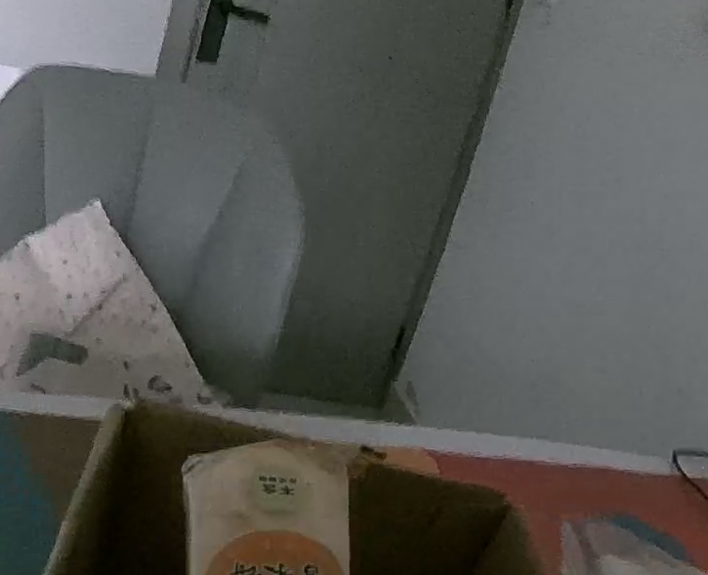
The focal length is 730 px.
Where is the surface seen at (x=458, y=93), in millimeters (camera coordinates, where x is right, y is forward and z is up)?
(300, 2013, 558)

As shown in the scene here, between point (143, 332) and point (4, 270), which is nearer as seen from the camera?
point (4, 270)

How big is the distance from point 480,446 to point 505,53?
1.677m

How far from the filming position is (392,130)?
1998 mm

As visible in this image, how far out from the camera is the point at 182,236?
1017mm

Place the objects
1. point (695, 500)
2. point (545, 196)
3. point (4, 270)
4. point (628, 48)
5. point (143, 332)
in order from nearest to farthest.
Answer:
point (695, 500), point (4, 270), point (143, 332), point (628, 48), point (545, 196)

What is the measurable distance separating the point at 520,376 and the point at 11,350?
1.191 metres

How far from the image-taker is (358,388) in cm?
227.8

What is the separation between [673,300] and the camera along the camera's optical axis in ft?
4.181

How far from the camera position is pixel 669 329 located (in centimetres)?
127.2

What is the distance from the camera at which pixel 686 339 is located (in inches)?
48.40

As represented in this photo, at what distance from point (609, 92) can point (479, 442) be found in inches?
48.75

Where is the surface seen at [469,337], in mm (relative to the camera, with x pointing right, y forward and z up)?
(308, 1935, -127)

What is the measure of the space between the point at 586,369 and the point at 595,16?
0.853 m

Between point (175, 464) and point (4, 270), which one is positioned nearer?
point (175, 464)

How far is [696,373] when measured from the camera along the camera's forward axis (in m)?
1.185

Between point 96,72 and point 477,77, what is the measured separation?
1274 mm

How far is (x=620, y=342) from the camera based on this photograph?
1395mm

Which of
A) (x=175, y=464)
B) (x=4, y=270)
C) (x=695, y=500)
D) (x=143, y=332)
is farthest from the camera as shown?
(x=143, y=332)

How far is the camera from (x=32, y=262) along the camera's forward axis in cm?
88.3

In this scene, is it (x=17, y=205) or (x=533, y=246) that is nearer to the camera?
(x=17, y=205)

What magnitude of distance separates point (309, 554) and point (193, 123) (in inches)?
37.48

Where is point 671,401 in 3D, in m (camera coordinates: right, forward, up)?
(0.580, 1.227, -0.182)
